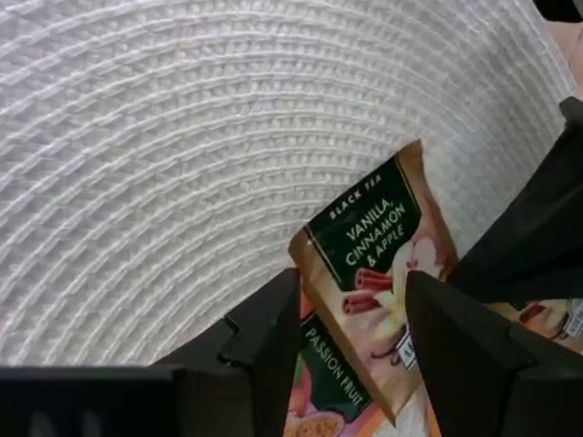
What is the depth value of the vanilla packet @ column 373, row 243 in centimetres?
The image puts the vanilla packet @ column 373, row 243 at a depth of 13.1 centimetres.

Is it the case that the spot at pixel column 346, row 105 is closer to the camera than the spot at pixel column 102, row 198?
no

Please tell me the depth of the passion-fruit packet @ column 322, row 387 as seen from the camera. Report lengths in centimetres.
In this image, the depth of the passion-fruit packet @ column 322, row 387 is roughly 12.7 centimetres.

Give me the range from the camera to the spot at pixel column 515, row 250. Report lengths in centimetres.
The z-distance from the camera to the spot at pixel column 515, row 250 is 13.1 centimetres.

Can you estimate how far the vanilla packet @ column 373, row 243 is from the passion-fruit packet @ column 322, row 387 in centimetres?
From the passion-fruit packet @ column 322, row 387 to the vanilla packet @ column 373, row 243 it is 5.0 centimetres.

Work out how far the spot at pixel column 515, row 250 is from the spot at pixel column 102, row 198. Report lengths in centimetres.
The spot at pixel column 515, row 250 and the spot at pixel column 102, row 198 sit about 13.0 centimetres from each other.

